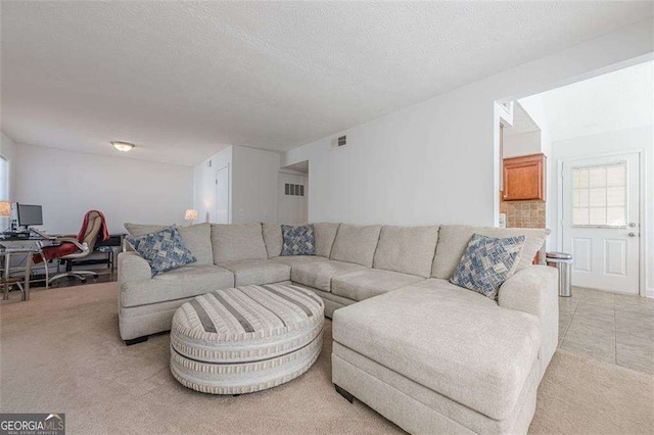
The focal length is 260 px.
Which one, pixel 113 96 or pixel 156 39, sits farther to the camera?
pixel 113 96

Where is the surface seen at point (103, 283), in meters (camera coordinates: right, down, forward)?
(-3.44, 1.02, 4.04)

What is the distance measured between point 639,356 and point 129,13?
430cm

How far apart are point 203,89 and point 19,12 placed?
1266 mm

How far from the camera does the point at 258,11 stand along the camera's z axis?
1.69 metres

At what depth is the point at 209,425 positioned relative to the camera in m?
1.28

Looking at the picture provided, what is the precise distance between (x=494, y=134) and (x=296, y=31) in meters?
1.96

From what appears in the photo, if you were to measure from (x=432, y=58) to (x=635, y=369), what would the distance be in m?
2.66

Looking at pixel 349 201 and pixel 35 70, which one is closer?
pixel 35 70

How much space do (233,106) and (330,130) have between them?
1.47 meters

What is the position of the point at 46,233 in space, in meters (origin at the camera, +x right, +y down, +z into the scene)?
(-5.47, 0.31, 5.12)

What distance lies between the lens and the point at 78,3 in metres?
1.64

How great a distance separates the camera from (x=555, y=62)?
6.98 feet

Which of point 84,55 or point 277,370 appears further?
point 84,55

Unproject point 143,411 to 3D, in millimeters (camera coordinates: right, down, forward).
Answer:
(-952, 1005, 1362)

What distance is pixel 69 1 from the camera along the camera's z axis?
162 centimetres

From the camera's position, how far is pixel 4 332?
226 centimetres

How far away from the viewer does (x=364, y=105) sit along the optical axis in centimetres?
314

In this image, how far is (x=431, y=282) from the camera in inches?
86.7

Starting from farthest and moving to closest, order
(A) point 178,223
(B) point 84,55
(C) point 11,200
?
(A) point 178,223, (C) point 11,200, (B) point 84,55

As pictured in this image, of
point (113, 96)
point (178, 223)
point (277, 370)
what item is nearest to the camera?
point (277, 370)

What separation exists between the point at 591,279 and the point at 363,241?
3578 millimetres

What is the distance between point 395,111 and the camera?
3.30 meters
